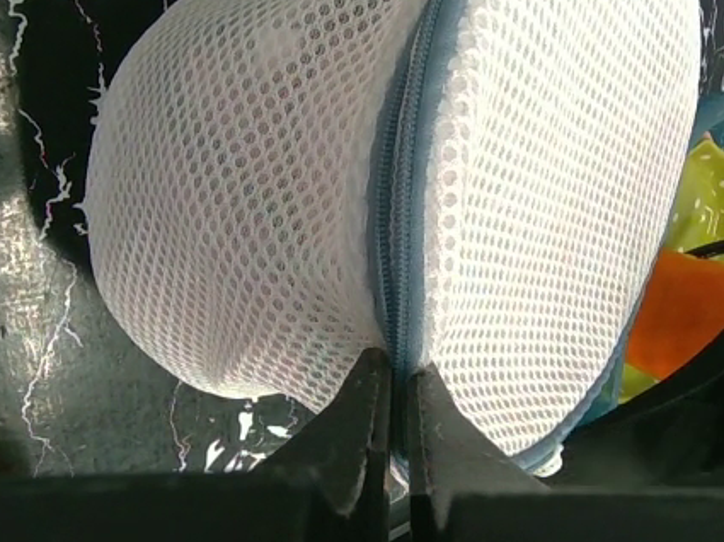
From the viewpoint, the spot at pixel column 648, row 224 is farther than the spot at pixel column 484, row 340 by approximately 0.052 metres.
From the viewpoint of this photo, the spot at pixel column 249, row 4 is 0.171 metres away.
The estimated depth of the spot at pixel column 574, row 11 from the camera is 0.152 metres.
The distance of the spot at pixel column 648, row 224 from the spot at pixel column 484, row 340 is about 0.090 metres.
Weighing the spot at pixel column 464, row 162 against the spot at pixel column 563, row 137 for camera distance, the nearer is the spot at pixel column 464, row 162.
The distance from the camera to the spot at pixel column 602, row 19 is 0.162 metres.
